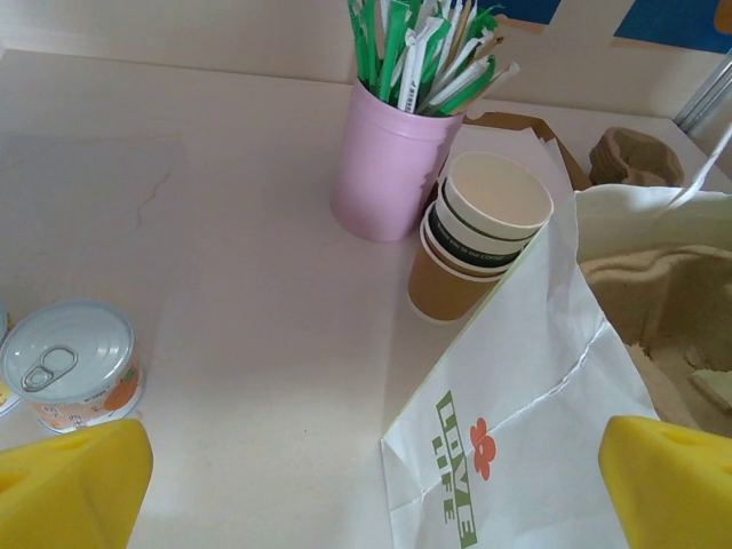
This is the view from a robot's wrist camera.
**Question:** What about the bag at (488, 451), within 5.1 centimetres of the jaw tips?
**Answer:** No.

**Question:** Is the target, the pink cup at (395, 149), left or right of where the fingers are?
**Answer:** Right.

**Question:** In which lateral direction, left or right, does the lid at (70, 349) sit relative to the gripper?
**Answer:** Left.

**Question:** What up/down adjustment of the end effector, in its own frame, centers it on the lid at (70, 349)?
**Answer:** Down 98 millimetres.

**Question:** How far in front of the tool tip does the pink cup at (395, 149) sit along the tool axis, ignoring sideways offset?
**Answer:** Around 344 millimetres.

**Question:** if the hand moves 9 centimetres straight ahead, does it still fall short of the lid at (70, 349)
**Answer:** Yes.

